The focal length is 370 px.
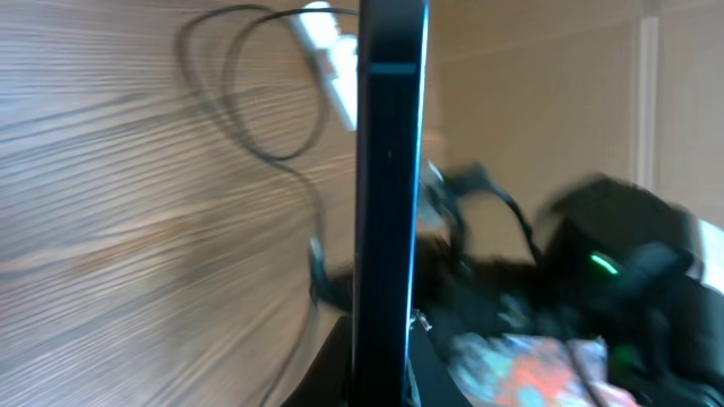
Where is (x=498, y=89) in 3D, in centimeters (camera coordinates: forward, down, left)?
(89.3, -27.9, -32.9)

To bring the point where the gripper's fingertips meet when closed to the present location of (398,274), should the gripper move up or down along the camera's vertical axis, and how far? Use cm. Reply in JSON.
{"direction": "up", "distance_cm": 2.2}

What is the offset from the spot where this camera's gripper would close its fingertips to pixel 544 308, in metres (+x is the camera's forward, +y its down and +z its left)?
(0.151, 0.036, -0.123)

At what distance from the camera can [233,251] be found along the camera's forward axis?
449 mm

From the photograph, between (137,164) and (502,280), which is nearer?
(502,280)

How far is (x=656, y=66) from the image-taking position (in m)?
0.73

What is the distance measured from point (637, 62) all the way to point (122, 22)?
89.2cm

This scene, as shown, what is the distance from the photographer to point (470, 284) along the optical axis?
0.824 ft

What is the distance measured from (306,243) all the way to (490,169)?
0.60 m

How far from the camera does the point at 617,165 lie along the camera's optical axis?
81.5 centimetres

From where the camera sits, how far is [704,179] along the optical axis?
74.5cm

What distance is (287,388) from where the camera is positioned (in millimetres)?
522

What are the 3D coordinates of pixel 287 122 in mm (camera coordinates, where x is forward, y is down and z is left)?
(523, -116, 107)

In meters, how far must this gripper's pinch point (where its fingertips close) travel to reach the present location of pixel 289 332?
0.47

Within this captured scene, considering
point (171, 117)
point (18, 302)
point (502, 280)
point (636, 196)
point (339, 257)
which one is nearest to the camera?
point (636, 196)

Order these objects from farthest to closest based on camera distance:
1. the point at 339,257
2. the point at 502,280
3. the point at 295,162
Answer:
the point at 339,257
the point at 295,162
the point at 502,280

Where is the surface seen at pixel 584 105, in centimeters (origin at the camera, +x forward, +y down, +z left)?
(81.3, -22.0, -49.3)

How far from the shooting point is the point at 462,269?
25.6 centimetres

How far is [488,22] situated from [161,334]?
0.90 meters

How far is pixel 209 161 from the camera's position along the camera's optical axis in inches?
16.62

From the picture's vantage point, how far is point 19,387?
28.7 cm

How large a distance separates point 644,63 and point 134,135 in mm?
909

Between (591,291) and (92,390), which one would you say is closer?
(591,291)

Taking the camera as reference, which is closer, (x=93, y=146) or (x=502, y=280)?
(x=502, y=280)

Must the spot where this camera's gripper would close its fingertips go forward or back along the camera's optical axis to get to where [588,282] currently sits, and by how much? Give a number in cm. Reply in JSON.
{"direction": "forward", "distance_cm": 12.0}

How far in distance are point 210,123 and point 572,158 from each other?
79.5cm

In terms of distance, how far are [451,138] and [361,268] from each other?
38.52 inches
